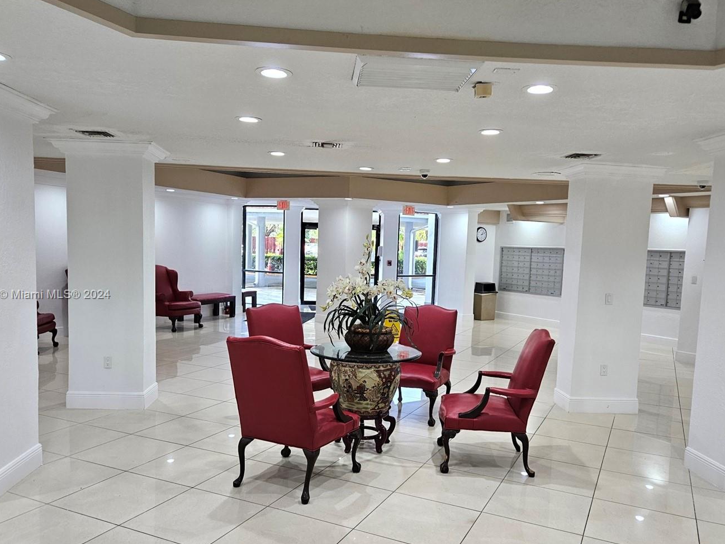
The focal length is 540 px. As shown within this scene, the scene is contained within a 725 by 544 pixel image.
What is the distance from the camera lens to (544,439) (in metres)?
4.95

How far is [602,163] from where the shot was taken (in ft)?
17.9

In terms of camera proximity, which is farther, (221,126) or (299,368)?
(221,126)

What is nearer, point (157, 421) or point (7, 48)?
point (7, 48)

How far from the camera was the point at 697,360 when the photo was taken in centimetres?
431

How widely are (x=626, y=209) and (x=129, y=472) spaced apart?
5347mm

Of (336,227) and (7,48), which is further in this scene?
(336,227)

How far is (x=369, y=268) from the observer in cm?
462

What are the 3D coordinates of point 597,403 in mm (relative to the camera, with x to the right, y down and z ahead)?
(2603, 1458, 5827)

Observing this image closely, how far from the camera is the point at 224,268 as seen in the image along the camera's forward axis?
41.7 feet

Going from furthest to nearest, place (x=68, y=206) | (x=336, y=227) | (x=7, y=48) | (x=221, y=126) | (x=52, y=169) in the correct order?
(x=336, y=227) → (x=52, y=169) → (x=68, y=206) → (x=221, y=126) → (x=7, y=48)

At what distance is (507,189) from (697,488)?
21.8 ft

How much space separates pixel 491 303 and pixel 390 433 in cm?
917

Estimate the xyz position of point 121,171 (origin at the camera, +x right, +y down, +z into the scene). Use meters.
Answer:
(-2.39, -0.99, 5.46)

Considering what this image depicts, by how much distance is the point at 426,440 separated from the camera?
4.86 metres

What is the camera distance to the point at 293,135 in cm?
475

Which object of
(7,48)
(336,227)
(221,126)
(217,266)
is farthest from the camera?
(217,266)

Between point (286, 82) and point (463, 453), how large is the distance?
3289 millimetres

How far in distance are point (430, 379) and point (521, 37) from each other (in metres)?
3.46

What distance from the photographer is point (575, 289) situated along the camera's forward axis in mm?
5793

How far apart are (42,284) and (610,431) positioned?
8791 millimetres

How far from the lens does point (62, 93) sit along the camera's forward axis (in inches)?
141

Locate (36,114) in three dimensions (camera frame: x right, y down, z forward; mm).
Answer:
(-2325, -1115, 3960)
